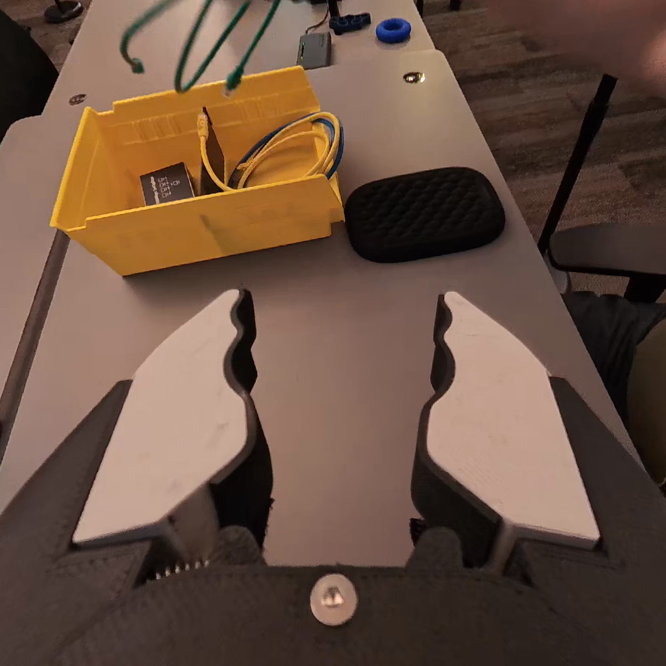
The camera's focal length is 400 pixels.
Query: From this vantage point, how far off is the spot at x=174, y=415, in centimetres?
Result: Around 8.3 cm.
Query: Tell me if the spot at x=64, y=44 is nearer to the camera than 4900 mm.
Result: Yep.
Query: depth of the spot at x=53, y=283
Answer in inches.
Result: Roughly 20.1 in from the viewpoint.
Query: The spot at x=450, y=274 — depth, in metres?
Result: Looks like 0.443 m.
